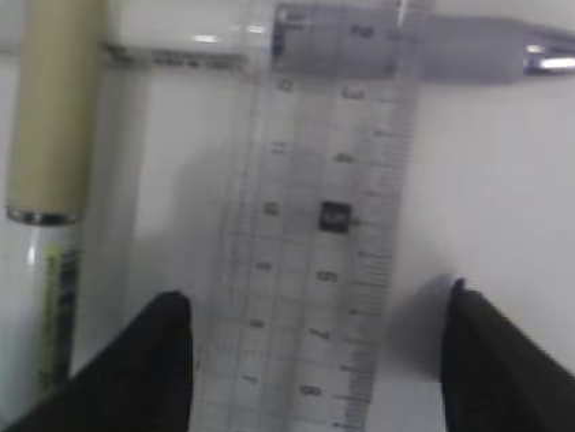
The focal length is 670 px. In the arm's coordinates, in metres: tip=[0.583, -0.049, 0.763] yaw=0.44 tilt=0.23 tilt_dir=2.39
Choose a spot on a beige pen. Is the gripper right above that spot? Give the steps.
Beige pen: at (60, 69)
Where the gripper would land: (318, 341)
Offset right in the picture ≈ -0.037 m
Offset up in the picture ≈ 0.047 m
Picture right, in the arm's axes = (cos(yaw), sin(yaw)) = (cos(0.44), sin(0.44)) = (0.905, 0.426)
Picture up, in the arm's axes = (-sin(yaw), cos(yaw)) = (-0.426, 0.905)
Move = offset right × picture right + offset up × picture up = -0.037 × (0.905, 0.426) + 0.047 × (-0.426, 0.905) = (-0.054, 0.027) m
Goal = tip + move = (0.583, -0.049) + (-0.054, 0.027) = (0.529, -0.022) m
Distance to move = √((-0.054)² + 0.027²) = 0.060 m
Lined up (within 0.02 m)? 0.060 ≥ 0.02, so no
